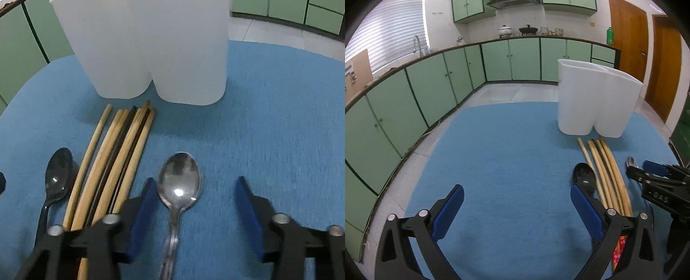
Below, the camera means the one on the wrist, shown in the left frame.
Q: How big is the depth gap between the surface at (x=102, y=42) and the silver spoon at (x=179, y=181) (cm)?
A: By about 2.6 cm.
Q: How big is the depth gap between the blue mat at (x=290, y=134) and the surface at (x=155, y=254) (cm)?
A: By about 3.3 cm.
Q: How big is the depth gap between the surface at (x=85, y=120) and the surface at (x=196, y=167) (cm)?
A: By about 6.8 cm.
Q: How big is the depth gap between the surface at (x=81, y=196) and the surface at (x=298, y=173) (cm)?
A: By about 2.0 cm.
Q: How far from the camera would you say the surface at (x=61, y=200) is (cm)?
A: 14.9 cm.
